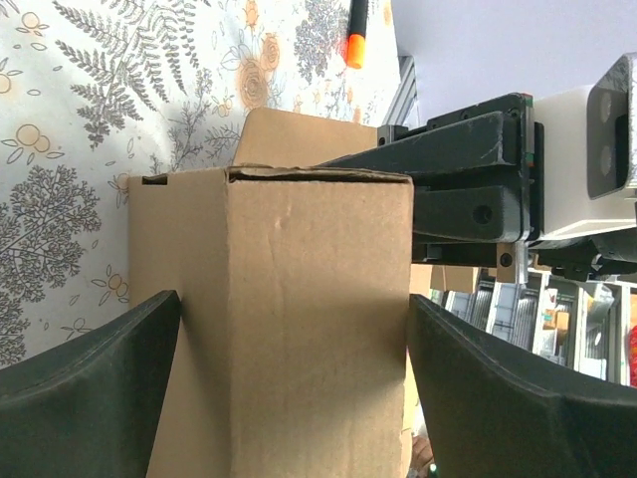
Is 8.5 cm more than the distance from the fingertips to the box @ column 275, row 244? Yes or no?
yes
